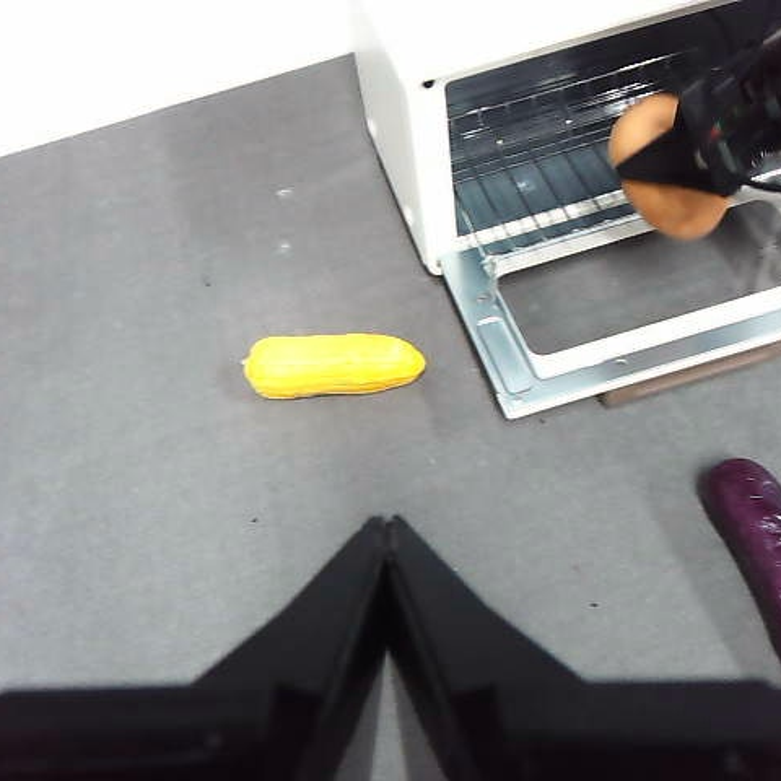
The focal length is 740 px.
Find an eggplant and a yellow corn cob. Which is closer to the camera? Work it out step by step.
Eggplant: pixel (754, 516), depth ≈ 43.7 cm
Yellow corn cob: pixel (287, 366), depth ≈ 54.8 cm
Compare the depths: 43.7 < 54.8
Answer: eggplant
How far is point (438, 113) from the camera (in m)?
0.47
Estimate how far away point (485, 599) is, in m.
0.47
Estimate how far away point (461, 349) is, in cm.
58.2
